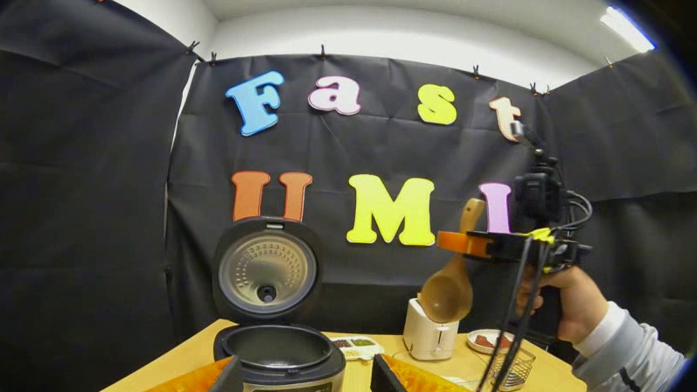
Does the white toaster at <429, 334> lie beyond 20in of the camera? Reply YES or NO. YES.
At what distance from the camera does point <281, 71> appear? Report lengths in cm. 113.7cm.
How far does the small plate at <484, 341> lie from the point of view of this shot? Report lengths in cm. 66.9cm.
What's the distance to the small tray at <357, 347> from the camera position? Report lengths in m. 0.666m.
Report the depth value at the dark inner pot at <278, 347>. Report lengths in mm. 452mm.
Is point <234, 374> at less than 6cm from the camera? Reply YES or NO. NO.
